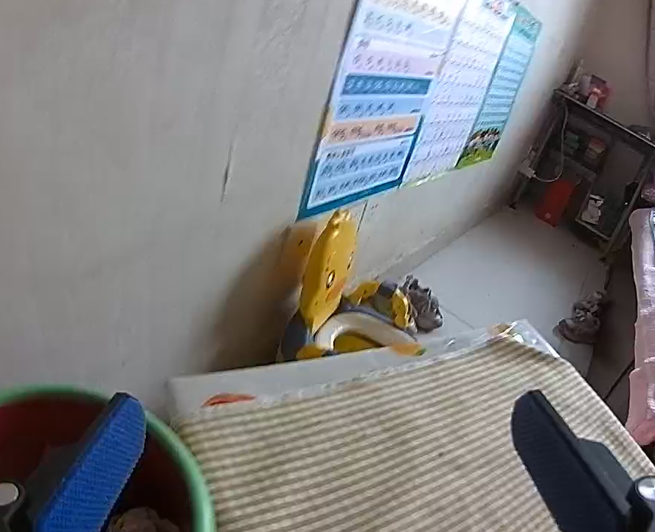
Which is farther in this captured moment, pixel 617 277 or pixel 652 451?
pixel 617 277

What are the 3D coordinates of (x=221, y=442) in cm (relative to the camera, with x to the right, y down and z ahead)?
(-9.4, 15.6, 37.5)

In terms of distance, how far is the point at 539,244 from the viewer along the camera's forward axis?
6.997ft

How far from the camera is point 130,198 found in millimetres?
511

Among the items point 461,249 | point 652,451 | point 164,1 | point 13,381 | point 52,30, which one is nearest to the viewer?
point 52,30

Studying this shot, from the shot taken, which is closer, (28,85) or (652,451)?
(28,85)

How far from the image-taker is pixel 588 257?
220.2 cm

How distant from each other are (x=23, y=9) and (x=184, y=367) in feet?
2.163

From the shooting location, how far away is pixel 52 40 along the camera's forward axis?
1.059 feet

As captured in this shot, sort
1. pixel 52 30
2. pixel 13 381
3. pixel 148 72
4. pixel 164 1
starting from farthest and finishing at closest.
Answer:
1. pixel 13 381
2. pixel 148 72
3. pixel 164 1
4. pixel 52 30

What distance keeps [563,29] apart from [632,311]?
1264mm

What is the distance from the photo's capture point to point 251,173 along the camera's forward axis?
668 millimetres

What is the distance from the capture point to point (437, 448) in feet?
1.406

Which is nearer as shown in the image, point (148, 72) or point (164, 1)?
point (164, 1)

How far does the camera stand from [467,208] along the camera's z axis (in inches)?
70.09

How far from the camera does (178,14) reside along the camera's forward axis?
1.360 feet

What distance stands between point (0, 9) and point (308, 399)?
0.473 m

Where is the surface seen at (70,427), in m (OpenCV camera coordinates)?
(-0.237, 0.148, 0.351)

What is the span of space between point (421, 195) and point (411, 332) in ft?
1.425

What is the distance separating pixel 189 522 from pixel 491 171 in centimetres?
183.7

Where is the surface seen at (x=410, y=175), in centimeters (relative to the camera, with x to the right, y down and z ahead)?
(21.3, -23.4, 114.3)

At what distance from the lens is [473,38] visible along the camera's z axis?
1002 millimetres

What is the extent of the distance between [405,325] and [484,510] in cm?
67.1
